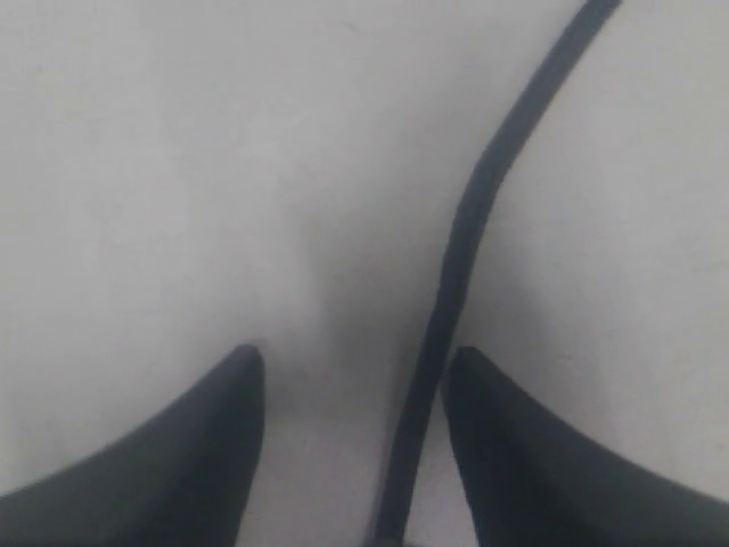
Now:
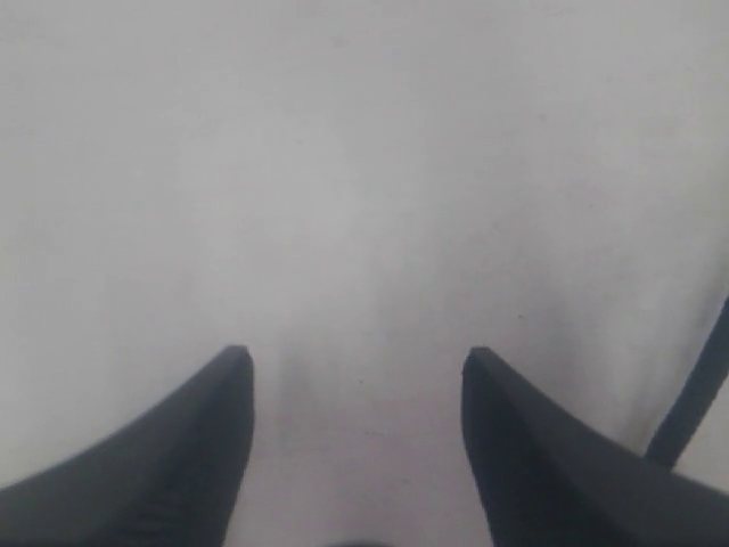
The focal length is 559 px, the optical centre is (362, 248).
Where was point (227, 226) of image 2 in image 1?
out of view
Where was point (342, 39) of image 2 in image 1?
out of view
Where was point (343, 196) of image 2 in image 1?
[89, 144]
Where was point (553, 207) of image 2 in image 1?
[356, 145]
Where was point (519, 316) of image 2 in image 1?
[323, 281]
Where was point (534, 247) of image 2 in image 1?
[337, 196]
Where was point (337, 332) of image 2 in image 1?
[98, 320]
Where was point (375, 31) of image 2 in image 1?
out of view
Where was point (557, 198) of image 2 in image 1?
[361, 133]
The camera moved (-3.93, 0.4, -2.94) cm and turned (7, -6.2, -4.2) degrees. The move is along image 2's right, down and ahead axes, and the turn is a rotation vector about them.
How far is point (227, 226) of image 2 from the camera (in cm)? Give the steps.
Same point in image 1: out of view, so can't triangulate
Depth by eye ≈ 16.3 cm
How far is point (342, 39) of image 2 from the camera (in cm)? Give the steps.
Same point in image 1: out of view, so can't triangulate
Depth by eye ≈ 16.7 cm
